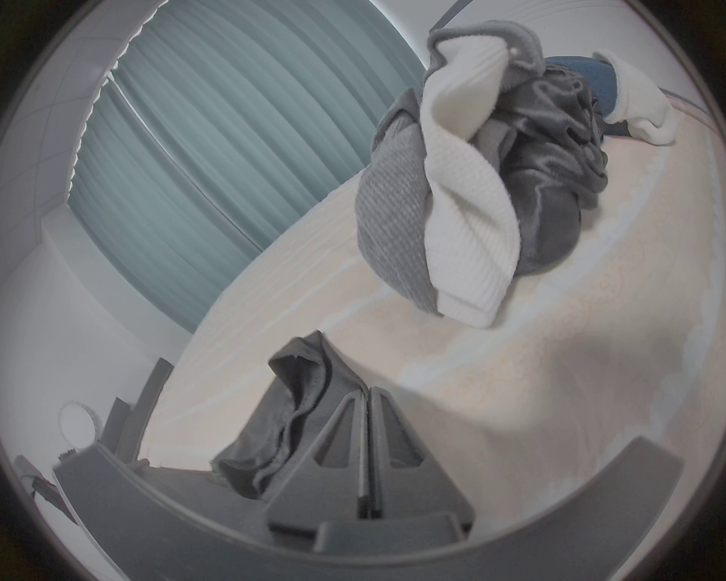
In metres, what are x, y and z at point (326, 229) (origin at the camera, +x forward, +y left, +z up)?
(0.413, 0.079, 0.134)

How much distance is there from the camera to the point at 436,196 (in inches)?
3.32

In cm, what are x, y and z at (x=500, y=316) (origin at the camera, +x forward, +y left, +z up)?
(8.6, -6.9, -1.3)

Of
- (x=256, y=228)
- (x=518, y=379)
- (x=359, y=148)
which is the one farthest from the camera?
(x=256, y=228)

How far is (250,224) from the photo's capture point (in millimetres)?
1306

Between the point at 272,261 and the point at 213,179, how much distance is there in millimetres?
1138

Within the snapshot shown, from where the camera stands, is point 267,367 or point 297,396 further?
point 267,367

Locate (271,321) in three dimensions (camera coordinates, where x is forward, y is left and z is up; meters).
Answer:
(0.257, 0.126, -0.043)

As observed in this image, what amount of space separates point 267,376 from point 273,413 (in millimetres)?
66

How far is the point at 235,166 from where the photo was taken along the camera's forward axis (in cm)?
105.2

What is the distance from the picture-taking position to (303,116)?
3.076 ft

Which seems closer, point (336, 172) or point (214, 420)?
point (214, 420)

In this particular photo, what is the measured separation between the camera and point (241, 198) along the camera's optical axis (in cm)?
118.8

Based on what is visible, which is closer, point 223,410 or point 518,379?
point 518,379

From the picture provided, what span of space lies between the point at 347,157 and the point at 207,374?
1334 mm

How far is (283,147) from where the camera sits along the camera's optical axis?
103.6cm

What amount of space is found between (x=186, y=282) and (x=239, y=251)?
2.517 feet

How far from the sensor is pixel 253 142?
985 millimetres

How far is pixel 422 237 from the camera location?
91mm

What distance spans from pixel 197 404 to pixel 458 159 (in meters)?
0.459

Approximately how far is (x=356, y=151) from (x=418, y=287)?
1.355m

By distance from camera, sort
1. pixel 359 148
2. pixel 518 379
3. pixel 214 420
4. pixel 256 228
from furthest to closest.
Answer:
pixel 256 228
pixel 359 148
pixel 214 420
pixel 518 379

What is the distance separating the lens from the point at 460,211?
8.0 cm
